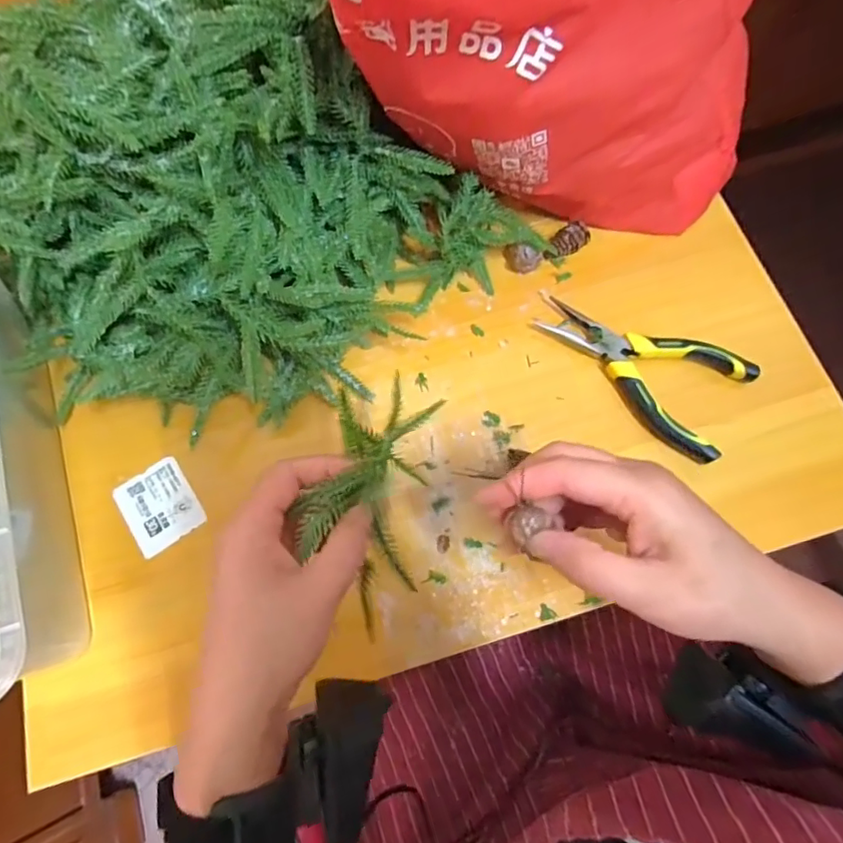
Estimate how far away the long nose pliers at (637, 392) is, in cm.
40.1
